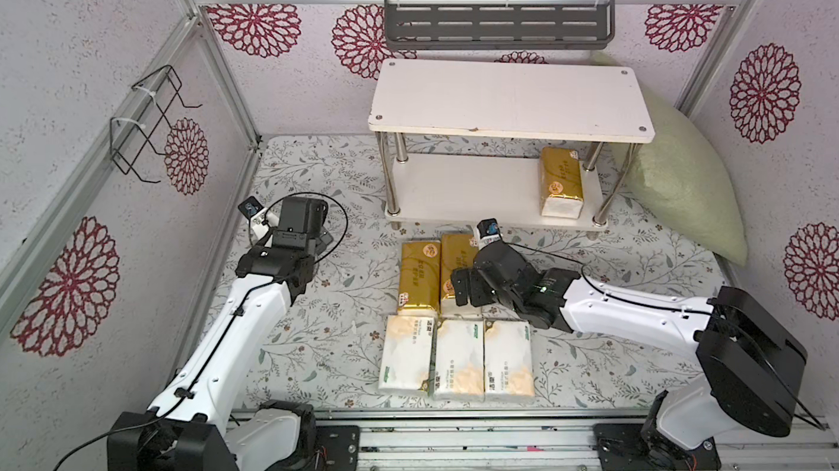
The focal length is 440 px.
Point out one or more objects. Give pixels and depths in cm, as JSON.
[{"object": "white two-tier shelf", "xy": [604, 101], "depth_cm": 81.3}]
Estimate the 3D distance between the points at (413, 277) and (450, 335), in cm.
13.2
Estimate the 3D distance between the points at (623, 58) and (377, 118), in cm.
68.6
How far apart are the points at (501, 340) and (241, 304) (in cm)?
49.4
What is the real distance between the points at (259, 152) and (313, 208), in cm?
67.3
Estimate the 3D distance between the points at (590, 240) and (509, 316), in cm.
27.7
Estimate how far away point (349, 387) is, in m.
0.82
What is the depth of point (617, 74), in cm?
86.8
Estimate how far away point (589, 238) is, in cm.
103.1
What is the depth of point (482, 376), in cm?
78.7
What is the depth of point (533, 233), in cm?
104.4
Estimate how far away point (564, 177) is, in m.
0.97
